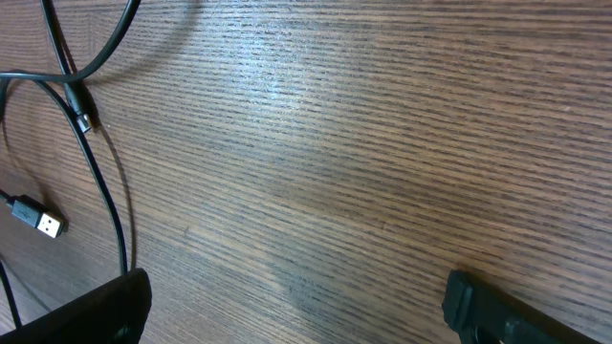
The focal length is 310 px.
distance camera to the USB plug: 18 centimetres
the USB plug sideways correction: Left by 16 centimetres
